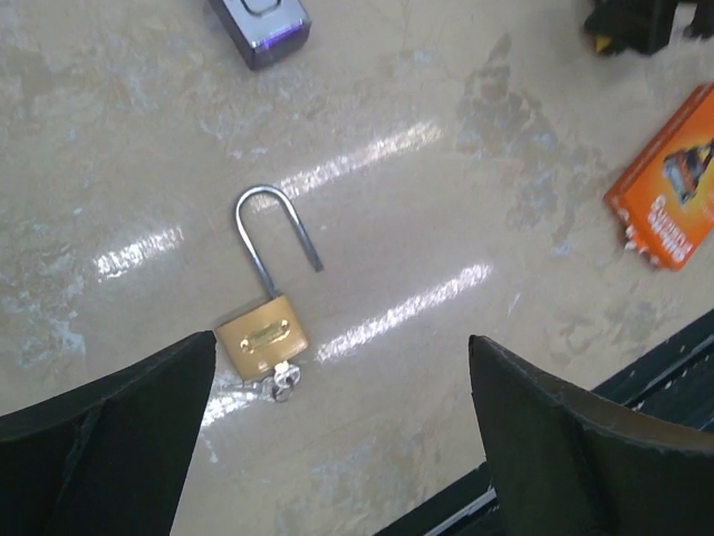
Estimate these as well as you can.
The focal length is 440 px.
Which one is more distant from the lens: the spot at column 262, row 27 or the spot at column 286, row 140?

spot at column 286, row 140

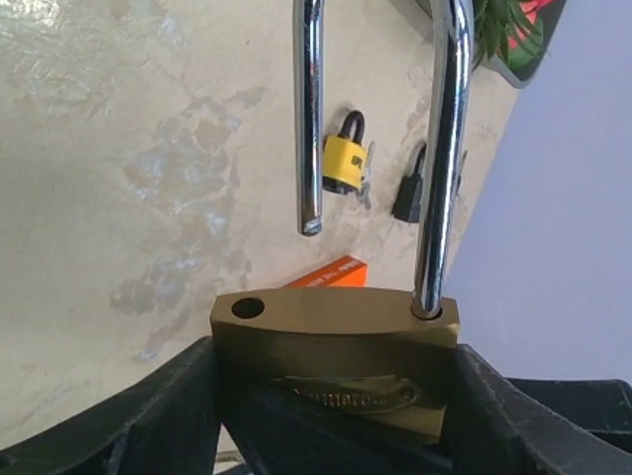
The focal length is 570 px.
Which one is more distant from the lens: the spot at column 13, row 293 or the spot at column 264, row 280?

spot at column 264, row 280

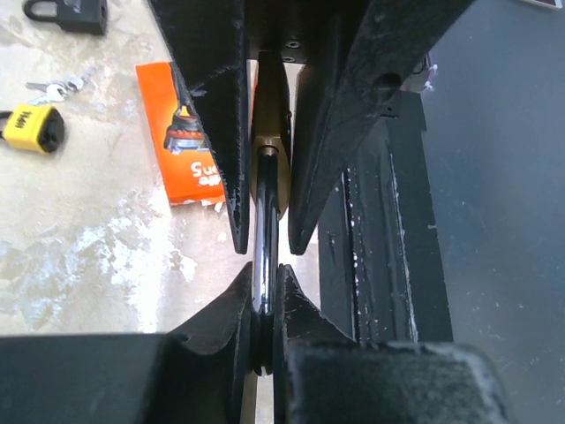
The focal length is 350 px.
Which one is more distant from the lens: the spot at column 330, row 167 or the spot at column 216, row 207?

spot at column 216, row 207

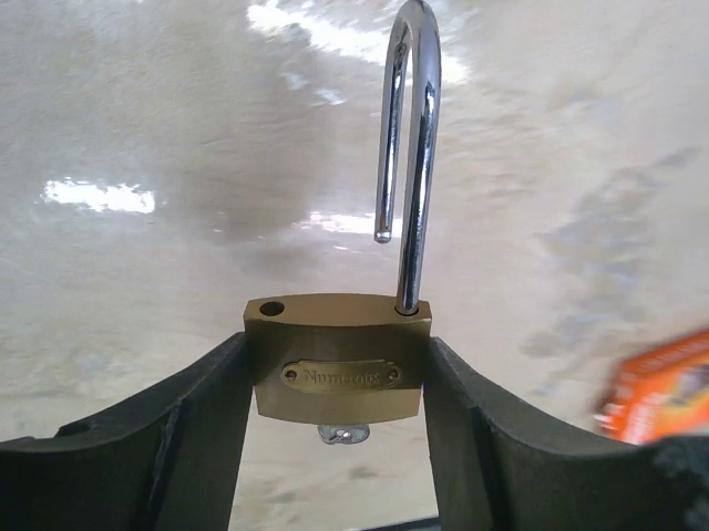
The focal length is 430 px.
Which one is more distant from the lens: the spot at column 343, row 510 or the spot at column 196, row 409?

spot at column 343, row 510

